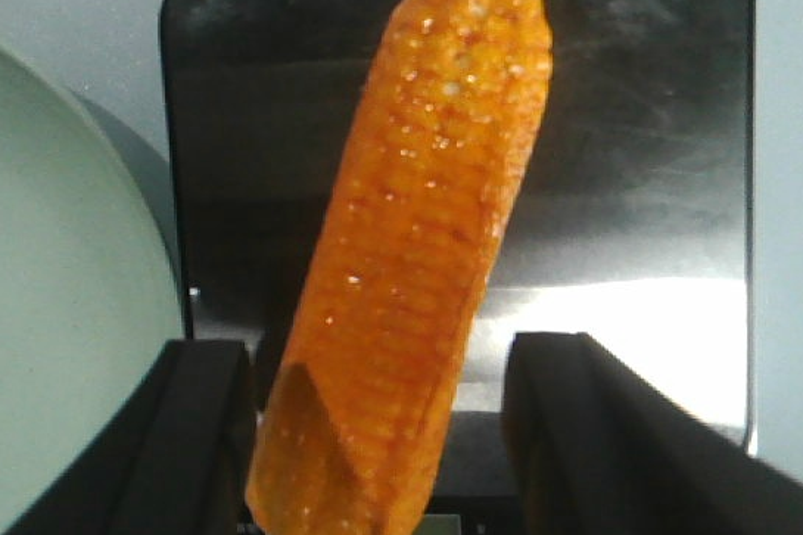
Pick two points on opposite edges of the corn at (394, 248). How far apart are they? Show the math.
True size ≈ 3.4 cm
Endpoints: (323, 227), (488, 276)
Apparent size = sqrt((488 - 323)^2 + (276 - 227)^2) = 172 px
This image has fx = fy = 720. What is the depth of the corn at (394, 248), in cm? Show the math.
Depth = focal length * true size / apparent size = 720 * 3.4 / 172 = 14.2 cm
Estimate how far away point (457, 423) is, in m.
0.184
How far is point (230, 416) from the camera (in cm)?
9.4
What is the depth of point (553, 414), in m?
0.100
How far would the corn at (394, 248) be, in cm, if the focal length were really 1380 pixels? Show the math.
Depth = focal length * true size / apparent size = 1380 * 3.4 / 172 = 27.3 cm
